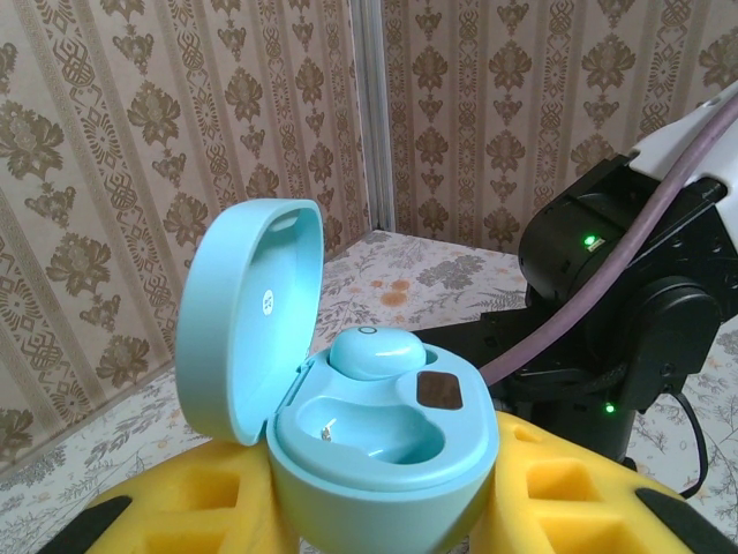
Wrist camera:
So how far away from us is the pale cyan charging case near (381, 463) in this picture? Roughly is fine. Answer: approximately 6 cm
am i right that the spot at (174, 133) is further from camera than the spot at (452, 418) Answer: yes
Distance of the spot at (168, 412) from the lens? Roughly is fine. Answer: approximately 51 cm
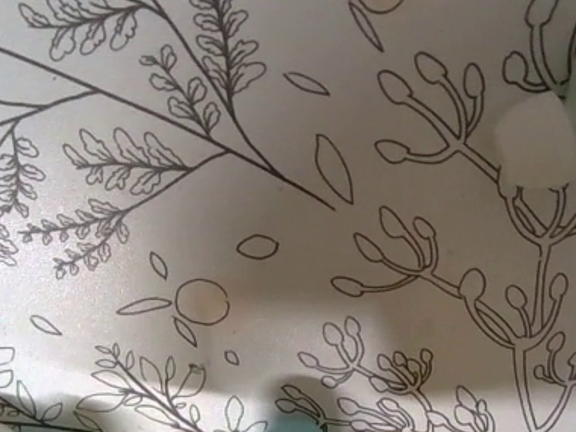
So how far away from us is the table near (97, 253) in this picture? Roughly is fine. Answer: approximately 9 cm
Distance of the spot at (394, 303) from the lens? Roughly is fine. Answer: approximately 10 cm
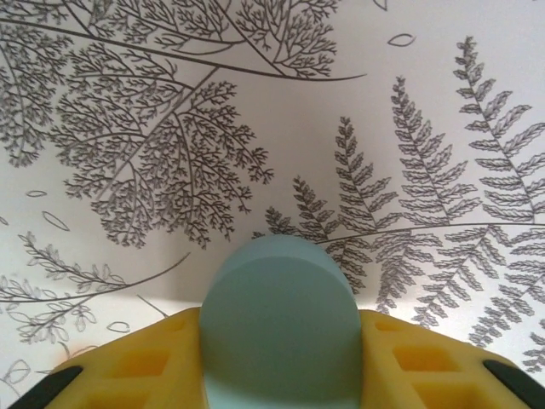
So how far away from us is the spot at (181, 79) in this picture? Roughly is fine. Answer: approximately 9 cm
Distance of the spot at (232, 98) from the lens? Roughly is fine. Answer: approximately 9 cm
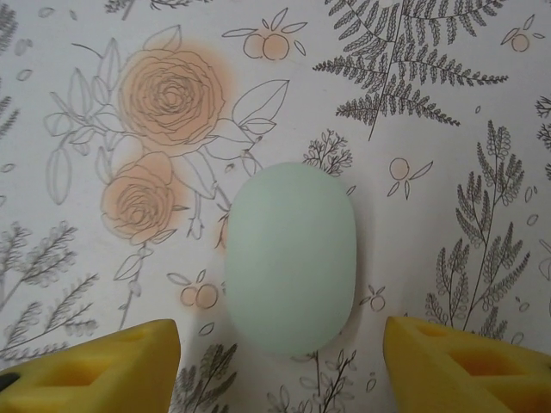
So how far away from us is the spot at (126, 254) in this picture? Roughly is fine. Answer: approximately 12 cm
Distance of the mint green case near (291, 258) from the lens? Roughly is fine. Answer: approximately 12 cm
